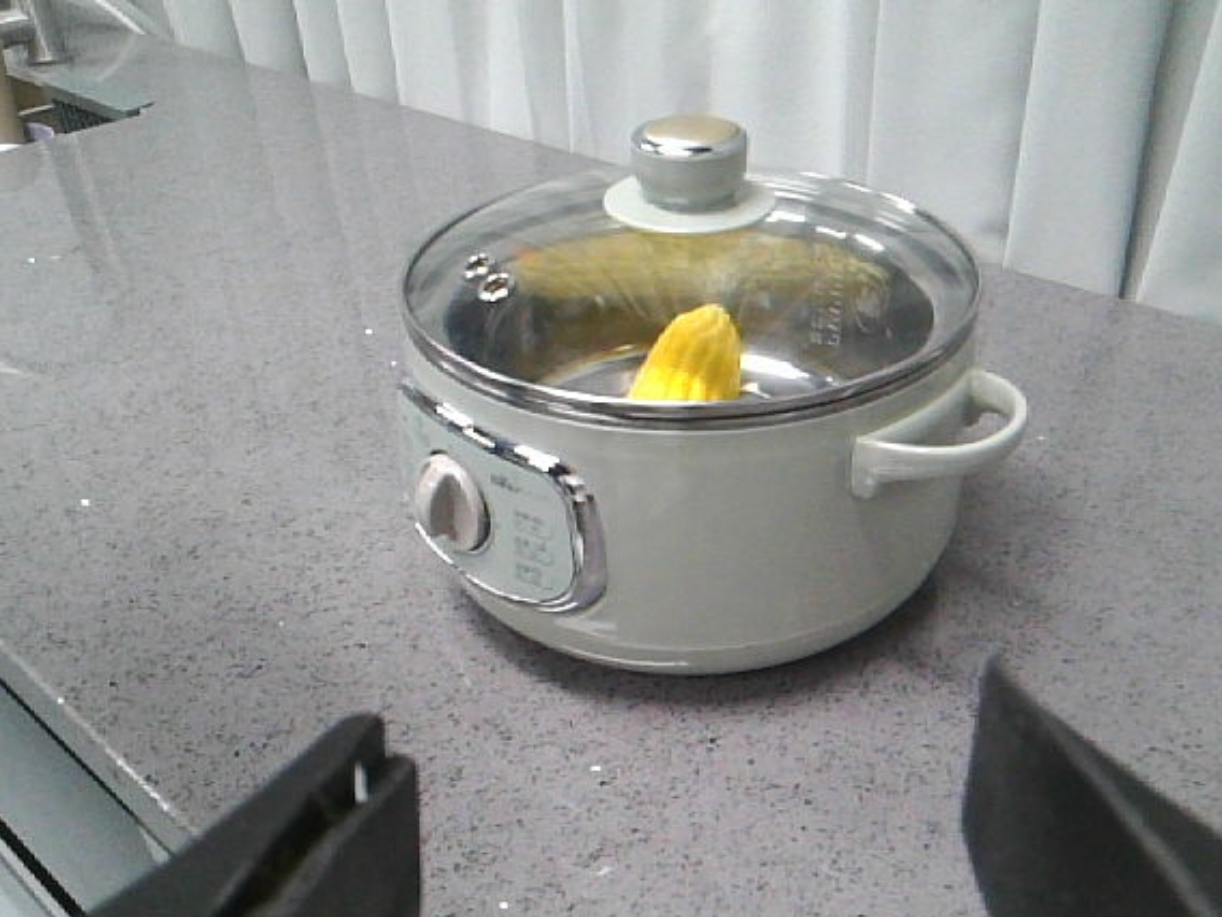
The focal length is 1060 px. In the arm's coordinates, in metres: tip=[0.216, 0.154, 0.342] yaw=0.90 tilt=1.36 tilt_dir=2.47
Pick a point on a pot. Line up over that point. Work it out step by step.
Pot: at (741, 532)
Where the gripper would land: below the picture
Gap right in the picture ≈ 0.020 m
Gap up in the picture ≈ 0.225 m
Picture right, in the arm's axes = (cos(yaw), sin(yaw)) = (cos(0.90), sin(0.90)) = (0.622, 0.783)
Picture up, in the arm's axes = (-sin(yaw), cos(yaw)) = (-0.783, 0.622)
Move = gap right × picture right + gap up × picture up = 0.020 × (0.622, 0.783) + 0.225 × (-0.783, 0.622) = (-0.164, 0.156) m
Goal = tip + move = (0.216, 0.154) + (-0.164, 0.156) = (0.052, 0.310) m
Distance to move = √((-0.164)² + 0.156²) = 0.226 m
Lined up before the move (within 0.02 m)? 0.226 ≥ 0.02, so no
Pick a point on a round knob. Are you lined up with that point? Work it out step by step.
Round knob: at (448, 506)
Where the gripper would land: below the picture
Gap right in the picture ≈ -0.090 m
Gap up in the picture ≈ 0.257 m
Picture right, in the arm's axes = (cos(yaw), sin(yaw)) = (cos(0.90), sin(0.90)) = (0.622, 0.783)
Picture up, in the arm's axes = (-sin(yaw), cos(yaw)) = (-0.783, 0.622)
Move = gap right × picture right + gap up × picture up = -0.090 × (0.622, 0.783) + 0.257 × (-0.783, 0.622) = (-0.257, 0.089) m
Goal = tip + move = (0.216, 0.154) + (-0.257, 0.089) = (-0.041, 0.243) m
Distance to move = √((-0.257)² + 0.089²) = 0.272 m
Lined up (within 0.02 m)? 0.272 ≥ 0.02, so no
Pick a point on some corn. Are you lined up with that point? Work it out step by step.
Corn: at (693, 360)
Where the gripper would land: below the picture
Gap right in the picture ≈ 0.007 m
Gap up in the picture ≈ 0.343 m
Picture right, in the arm's axes = (cos(yaw), sin(yaw)) = (cos(0.90), sin(0.90)) = (0.622, 0.783)
Picture up, in the arm's axes = (-sin(yaw), cos(yaw)) = (-0.783, 0.622)
Move = gap right × picture right + gap up × picture up = 0.007 × (0.622, 0.783) + 0.343 × (-0.783, 0.622) = (-0.264, 0.219) m
Goal = tip + move = (0.216, 0.154) + (-0.264, 0.219) = (-0.048, 0.373) m
Distance to move = √((-0.264)² + 0.219²) = 0.343 m
Lined up (within 0.02 m)? 0.343 ≥ 0.02, so no
